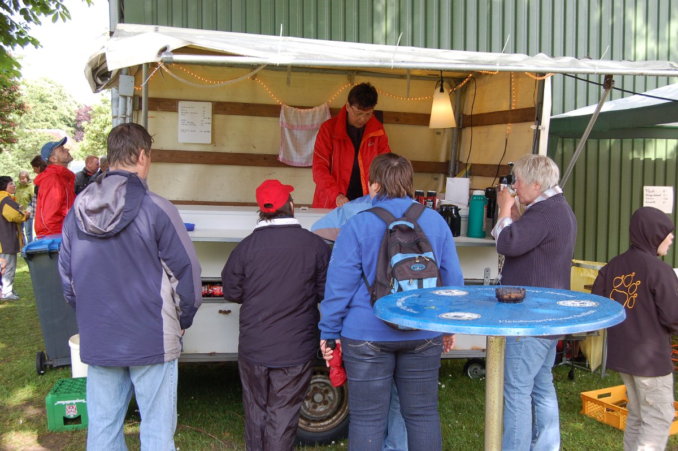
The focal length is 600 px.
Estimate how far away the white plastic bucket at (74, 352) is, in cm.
427.3
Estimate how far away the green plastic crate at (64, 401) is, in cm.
411.7
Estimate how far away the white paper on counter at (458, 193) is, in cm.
486.3
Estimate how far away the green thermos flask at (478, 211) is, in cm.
430.5
